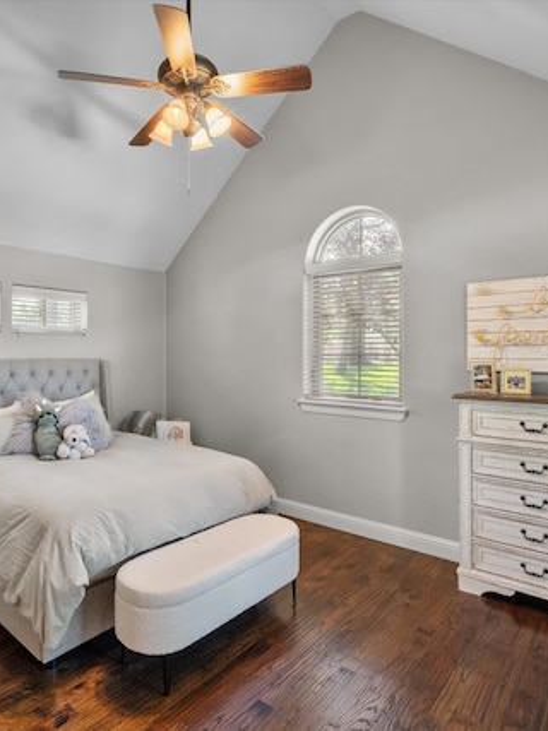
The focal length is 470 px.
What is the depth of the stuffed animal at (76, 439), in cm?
316.0
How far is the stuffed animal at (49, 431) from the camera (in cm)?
318.6
